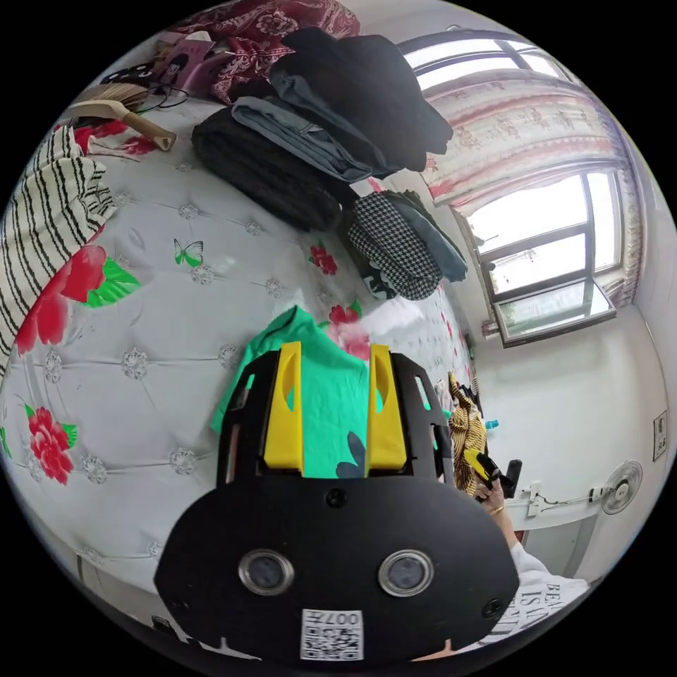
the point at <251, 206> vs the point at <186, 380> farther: the point at <251, 206>
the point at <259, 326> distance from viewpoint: 10.9 inches
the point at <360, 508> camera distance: 1.7 inches
